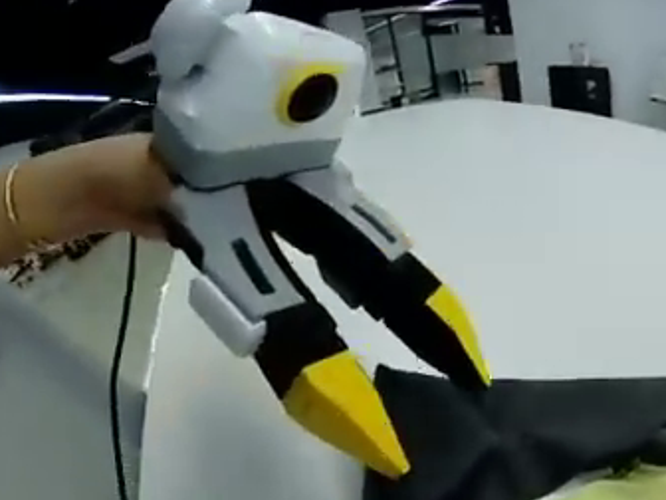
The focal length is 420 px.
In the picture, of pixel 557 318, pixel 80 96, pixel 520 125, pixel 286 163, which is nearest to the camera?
pixel 286 163

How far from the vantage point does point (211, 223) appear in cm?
14.7

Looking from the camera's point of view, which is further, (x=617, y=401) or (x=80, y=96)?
(x=80, y=96)

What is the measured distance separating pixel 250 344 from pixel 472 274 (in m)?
0.274

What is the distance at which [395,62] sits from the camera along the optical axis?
5420 millimetres

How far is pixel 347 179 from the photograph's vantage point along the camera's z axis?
197 millimetres

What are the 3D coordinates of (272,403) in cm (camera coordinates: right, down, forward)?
(-4.3, 10.5, 27.4)

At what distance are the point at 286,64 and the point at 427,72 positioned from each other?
5.890 m

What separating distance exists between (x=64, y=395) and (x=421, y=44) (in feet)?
19.461

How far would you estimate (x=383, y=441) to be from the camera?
124 mm

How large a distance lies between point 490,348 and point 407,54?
230.88 inches

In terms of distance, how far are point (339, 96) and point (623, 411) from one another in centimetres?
20.9

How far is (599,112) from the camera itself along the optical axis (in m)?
2.133

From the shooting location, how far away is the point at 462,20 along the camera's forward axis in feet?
15.656

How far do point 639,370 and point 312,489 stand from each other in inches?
8.65

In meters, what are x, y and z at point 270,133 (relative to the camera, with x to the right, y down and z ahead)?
(-0.023, -0.043, 0.147)

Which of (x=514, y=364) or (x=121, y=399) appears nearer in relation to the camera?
(x=514, y=364)

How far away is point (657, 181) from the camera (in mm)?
486

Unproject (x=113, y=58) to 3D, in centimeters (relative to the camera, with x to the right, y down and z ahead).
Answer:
(-295.6, -279.8, 473.9)

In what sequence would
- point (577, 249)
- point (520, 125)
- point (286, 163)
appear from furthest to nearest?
1. point (520, 125)
2. point (577, 249)
3. point (286, 163)

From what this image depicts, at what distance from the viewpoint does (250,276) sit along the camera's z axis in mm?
141

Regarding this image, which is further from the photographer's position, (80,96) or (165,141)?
(80,96)

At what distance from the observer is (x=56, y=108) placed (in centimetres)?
458.7
